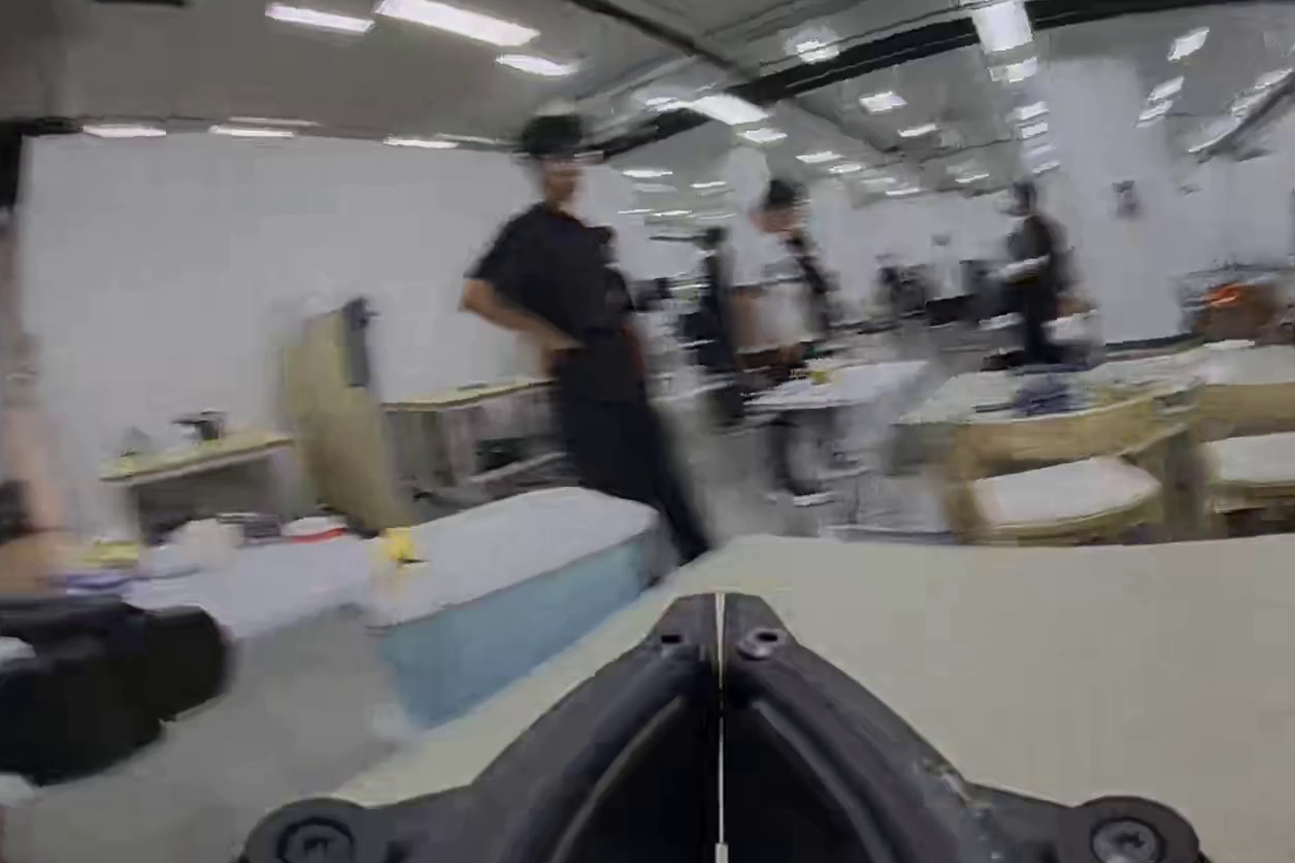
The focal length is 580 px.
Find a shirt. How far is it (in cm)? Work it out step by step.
Location: (544, 266)
Endpoints: (508, 222), (637, 395)
Span in the image = √((637 − 508)² + (395 − 222)²) = 216 px
Physical span ≈ 61.3 cm
Distance from the camera = focal length × physical span ÷ span in the image = 580 × 61.3 ÷ 216 = 164.6 cm
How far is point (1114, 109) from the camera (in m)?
5.289
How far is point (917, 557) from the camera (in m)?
1.110
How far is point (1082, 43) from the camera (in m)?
5.328
